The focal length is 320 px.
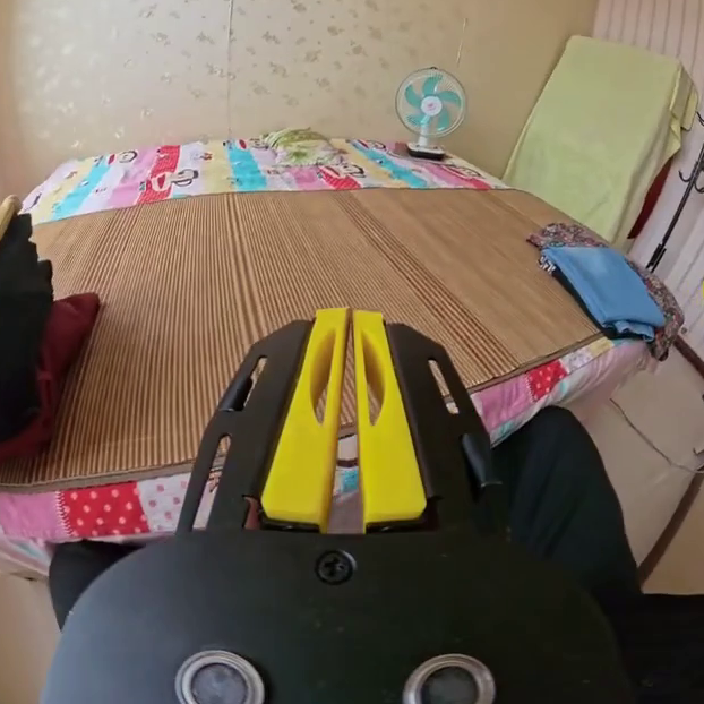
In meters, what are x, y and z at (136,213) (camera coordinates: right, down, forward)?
(-0.566, -0.348, 0.670)

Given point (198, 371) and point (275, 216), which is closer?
point (198, 371)

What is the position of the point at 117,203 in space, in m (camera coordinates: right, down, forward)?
(-0.680, -0.410, 0.704)

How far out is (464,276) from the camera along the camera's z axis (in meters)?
0.64

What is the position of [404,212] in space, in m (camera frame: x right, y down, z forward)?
(0.146, -0.382, 0.818)

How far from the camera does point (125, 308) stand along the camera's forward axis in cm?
46.6

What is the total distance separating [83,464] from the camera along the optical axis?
0.30 meters

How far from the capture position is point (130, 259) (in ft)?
1.80

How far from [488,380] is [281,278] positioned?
1.307 ft

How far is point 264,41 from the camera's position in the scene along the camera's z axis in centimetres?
87.8

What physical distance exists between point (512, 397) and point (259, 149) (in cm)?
123.8

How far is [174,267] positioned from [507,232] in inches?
33.69

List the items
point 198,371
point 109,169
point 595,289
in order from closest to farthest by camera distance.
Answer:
point 198,371
point 595,289
point 109,169

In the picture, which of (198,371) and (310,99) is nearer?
(198,371)

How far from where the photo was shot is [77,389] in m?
0.35

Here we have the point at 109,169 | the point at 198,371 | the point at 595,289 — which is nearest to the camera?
the point at 198,371

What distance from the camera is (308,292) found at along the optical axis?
0.55 metres

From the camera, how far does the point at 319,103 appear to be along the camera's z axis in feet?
3.81

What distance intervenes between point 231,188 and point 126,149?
2.542ft

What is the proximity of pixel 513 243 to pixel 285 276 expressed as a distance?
2.018 ft

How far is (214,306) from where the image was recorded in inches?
19.69

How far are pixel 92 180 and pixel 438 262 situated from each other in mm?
1207
